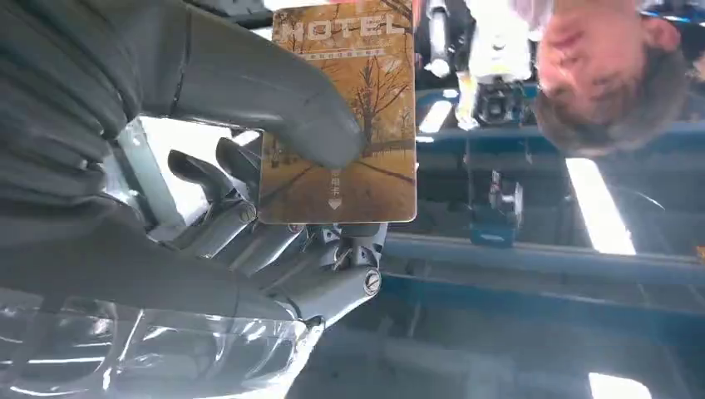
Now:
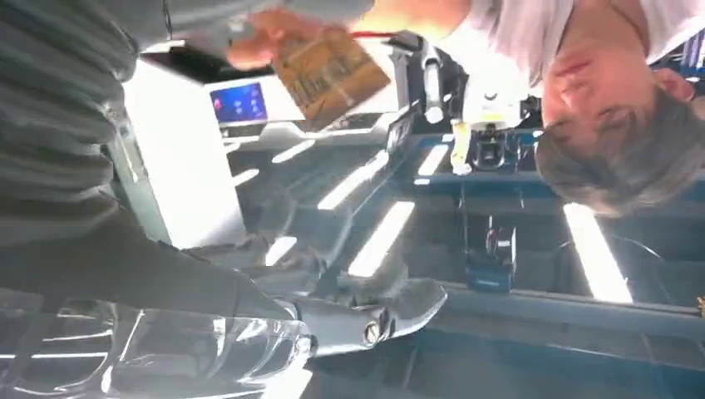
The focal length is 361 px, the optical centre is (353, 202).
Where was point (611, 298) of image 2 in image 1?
[612, 249]
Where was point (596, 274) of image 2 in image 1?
[598, 227]
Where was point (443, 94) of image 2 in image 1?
[449, 45]
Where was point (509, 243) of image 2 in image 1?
[512, 198]
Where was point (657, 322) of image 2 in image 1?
[655, 271]
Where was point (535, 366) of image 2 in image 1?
[536, 315]
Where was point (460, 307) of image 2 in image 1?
[462, 262]
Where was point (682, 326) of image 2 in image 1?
[679, 274]
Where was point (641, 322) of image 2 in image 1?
[640, 270]
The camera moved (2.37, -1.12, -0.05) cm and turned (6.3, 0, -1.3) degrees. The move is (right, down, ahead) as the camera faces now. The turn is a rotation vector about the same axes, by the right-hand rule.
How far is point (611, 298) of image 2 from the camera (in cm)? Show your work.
Same point in image 1: (612, 249)
Lens distortion: small
With the camera's turn undone = (612, 249) rotated by (-6.3, 0, 1.3) degrees = (616, 296)
Parallax in x = 616 - 611 = 5 px, too small to triangulate
Estimated depth ≈ 185.5 cm
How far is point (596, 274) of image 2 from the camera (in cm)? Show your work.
Same point in image 1: (598, 227)
Lens distortion: small
With the camera's turn undone = (598, 227) rotated by (-6.3, 0, 1.3) degrees = (601, 273)
Parallax in x = 601 - 596 = 5 px, too small to triangulate
Estimated depth ≈ 205.9 cm
